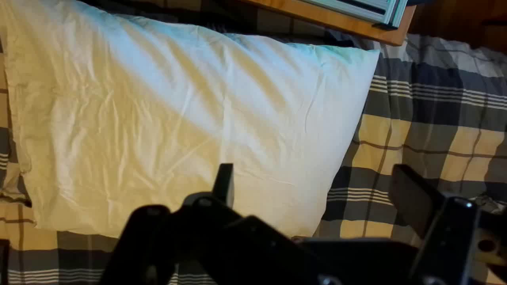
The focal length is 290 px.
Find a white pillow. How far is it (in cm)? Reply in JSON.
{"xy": [152, 99], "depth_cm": 44.4}
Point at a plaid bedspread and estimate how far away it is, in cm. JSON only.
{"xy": [432, 127], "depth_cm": 69.4}
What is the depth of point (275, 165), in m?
0.503
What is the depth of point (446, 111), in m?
0.692
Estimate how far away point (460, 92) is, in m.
0.689
